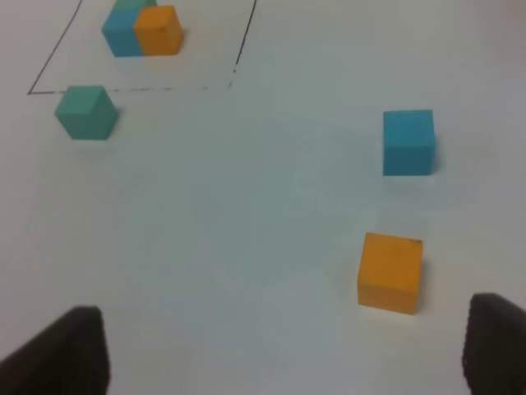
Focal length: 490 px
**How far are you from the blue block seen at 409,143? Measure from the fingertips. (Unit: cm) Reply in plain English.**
The fingertips are 31.9 centimeters from the blue block seen at 409,143.

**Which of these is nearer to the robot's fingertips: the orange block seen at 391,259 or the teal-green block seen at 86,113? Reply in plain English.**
That's the orange block.

